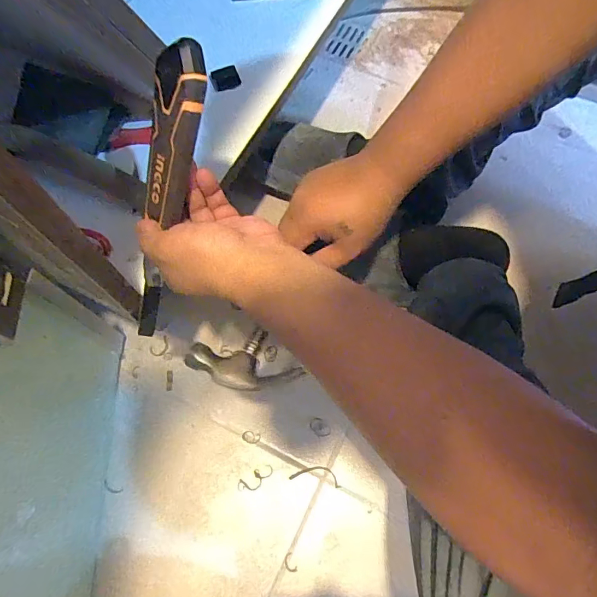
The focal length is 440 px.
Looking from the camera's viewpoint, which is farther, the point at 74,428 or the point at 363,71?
the point at 363,71

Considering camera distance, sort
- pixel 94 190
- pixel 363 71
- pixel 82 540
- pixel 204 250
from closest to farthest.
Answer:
pixel 204 250, pixel 94 190, pixel 82 540, pixel 363 71

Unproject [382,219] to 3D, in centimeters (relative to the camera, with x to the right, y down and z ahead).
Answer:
(7.3, -6.8, 37.7)

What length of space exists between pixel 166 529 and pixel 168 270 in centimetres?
33.3

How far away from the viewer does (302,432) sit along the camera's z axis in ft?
1.72

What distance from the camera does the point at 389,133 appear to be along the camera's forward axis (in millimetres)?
364

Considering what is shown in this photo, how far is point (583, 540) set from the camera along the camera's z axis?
182 millimetres

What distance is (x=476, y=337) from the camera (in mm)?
413

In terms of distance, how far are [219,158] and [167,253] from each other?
0.20 metres

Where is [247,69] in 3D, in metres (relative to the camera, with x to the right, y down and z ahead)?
(-0.061, -0.272, 0.519)

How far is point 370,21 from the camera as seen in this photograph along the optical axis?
77.6cm

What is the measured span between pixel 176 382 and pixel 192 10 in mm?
469

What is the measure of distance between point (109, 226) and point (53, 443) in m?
0.28

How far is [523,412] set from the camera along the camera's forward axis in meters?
0.23

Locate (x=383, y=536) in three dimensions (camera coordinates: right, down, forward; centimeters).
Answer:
(9.5, 26.4, 48.5)

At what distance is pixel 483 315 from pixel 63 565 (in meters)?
0.52

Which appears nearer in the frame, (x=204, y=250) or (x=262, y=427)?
(x=204, y=250)

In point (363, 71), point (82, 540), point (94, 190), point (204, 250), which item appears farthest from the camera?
point (363, 71)

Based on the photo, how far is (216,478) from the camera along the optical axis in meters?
0.51

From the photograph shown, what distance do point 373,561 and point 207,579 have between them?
0.18 metres

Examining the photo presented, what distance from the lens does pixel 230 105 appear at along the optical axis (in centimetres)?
50.0

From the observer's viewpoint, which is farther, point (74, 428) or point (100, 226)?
point (74, 428)

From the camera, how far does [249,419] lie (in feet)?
1.74
